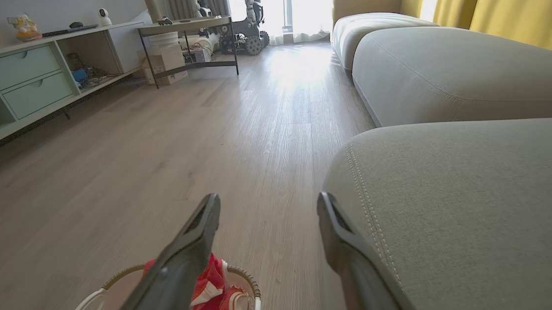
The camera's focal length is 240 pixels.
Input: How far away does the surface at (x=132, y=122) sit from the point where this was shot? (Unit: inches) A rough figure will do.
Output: 61
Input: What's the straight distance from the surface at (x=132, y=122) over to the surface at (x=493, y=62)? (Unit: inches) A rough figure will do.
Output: 68
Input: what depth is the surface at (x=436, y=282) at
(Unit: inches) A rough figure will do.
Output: 8
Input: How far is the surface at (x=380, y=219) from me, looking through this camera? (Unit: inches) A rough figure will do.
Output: 11
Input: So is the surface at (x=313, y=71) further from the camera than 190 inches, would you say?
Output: No.
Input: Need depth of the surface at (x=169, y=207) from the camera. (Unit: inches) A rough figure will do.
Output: 33
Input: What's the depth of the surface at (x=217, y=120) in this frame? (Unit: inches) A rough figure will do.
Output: 56
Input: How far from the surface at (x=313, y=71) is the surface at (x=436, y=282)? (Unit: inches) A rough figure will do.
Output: 84
